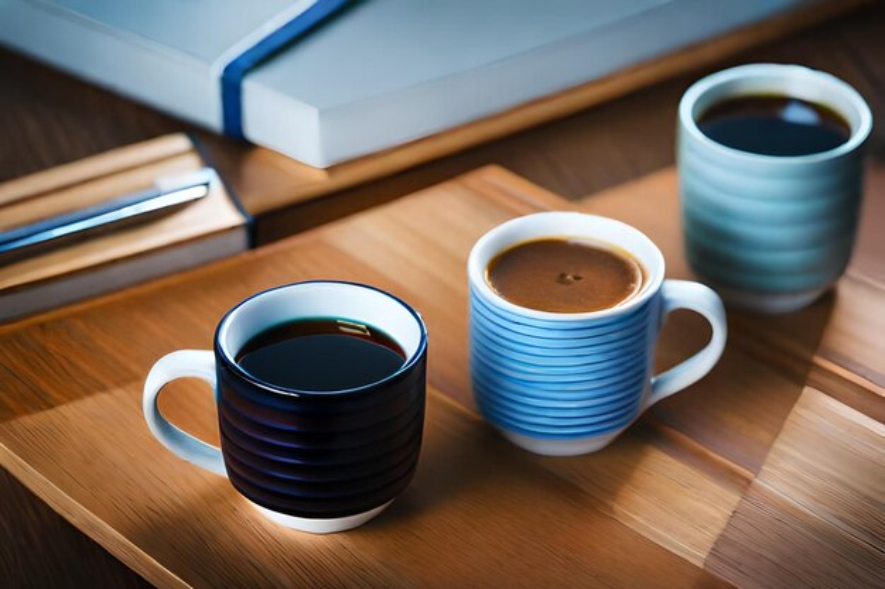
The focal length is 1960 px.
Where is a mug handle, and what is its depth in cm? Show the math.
Position in the image: (701, 358)
Edge pixels: (677, 391), (701, 284)
Size in pixels = √((701 − 677)² + (391 − 284)²) = 110 px
Physical size ≈ 4.7 cm
Distance = focal length × physical size ÷ size in pixels = 1960 × 4.7 ÷ 110 = 83.7 cm
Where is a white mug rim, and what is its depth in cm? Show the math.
Position in the image: (783, 72)
Edge pixels: (679, 103), (871, 119)
Size in pixels = √((871 − 679)² + (119 − 103)²) = 193 px
Physical size ≈ 9.3 cm
Distance = focal length × physical size ÷ size in pixels = 1960 × 9.3 ÷ 193 = 94.4 cm
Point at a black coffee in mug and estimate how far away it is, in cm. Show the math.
Position in the image: (321, 355)
Edge pixels: (236, 355), (405, 355)
Size in pixels = 405 − 236 = 169 px
Physical size ≈ 6.9 cm
Distance = focal length × physical size ÷ size in pixels = 1960 × 6.9 ÷ 169 = 80.0 cm
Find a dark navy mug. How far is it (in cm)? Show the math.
Position in the image: (307, 425)
Edge pixels: (143, 397), (423, 425)
Size in pixels = √((423 − 143)² + (425 − 397)²) = 281 px
Physical size ≈ 11.1 cm
Distance = focal length × physical size ÷ size in pixels = 1960 × 11.1 ÷ 281 = 77.4 cm
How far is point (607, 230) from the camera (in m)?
0.866
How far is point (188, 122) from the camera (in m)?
1.078
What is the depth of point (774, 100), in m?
0.968
